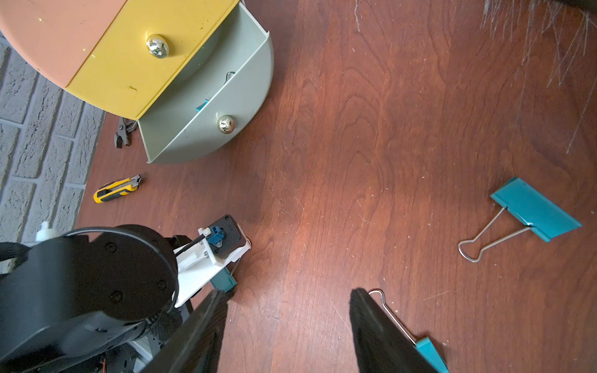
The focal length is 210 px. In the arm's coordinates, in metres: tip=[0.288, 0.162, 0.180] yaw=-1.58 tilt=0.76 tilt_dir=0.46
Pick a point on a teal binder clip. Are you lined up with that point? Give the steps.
Teal binder clip: at (533, 205)
Going straight down, the gripper lands at: (347, 257)
Gap right in the image ~ 0.167 m
Gap up in the image ~ 0.053 m
Image right, in the arm's axes = (cos(yaw), sin(yaw)) = (cos(-1.58), sin(-1.58)) = (-0.009, -1.000)
Image up, in the arm's axes = (-sin(yaw), cos(yaw)) = (1.000, -0.009)
Move = gap right * image right + gap up * image up = 0.167 * (-0.009, -1.000) + 0.053 * (1.000, -0.009) = (0.051, -0.167) m
Target = tip + move = (0.288, 0.162) + (0.051, -0.167) = (0.339, -0.005) m
Distance to move = sqrt(0.051**2 + (-0.167)**2) = 0.175 m
Lined up (within 0.02 m)? 0.175 >= 0.02, so no
